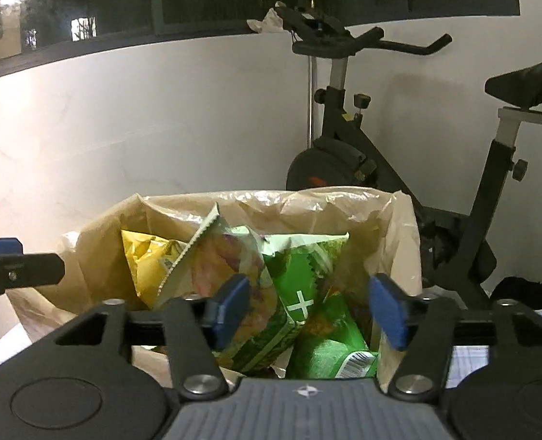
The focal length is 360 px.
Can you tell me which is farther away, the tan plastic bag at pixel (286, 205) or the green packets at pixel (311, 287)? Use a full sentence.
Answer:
Between the tan plastic bag at pixel (286, 205) and the green packets at pixel (311, 287), the one lying at greater depth is the tan plastic bag.
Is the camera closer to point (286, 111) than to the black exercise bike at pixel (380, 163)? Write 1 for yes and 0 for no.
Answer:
0
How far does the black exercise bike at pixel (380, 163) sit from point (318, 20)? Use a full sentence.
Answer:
distance from point (318, 20) to the black exercise bike at pixel (380, 163) is roughly 0.520 m
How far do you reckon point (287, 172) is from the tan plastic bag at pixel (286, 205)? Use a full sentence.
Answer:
Point (287, 172) and the tan plastic bag at pixel (286, 205) are 1.178 m apart.
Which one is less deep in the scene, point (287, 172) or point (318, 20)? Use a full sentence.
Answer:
Of point (287, 172) and point (318, 20), the camera is closer to point (318, 20).
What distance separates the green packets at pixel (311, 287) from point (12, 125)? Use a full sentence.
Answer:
The distance separating the green packets at pixel (311, 287) and point (12, 125) is roughly 1.055 m.
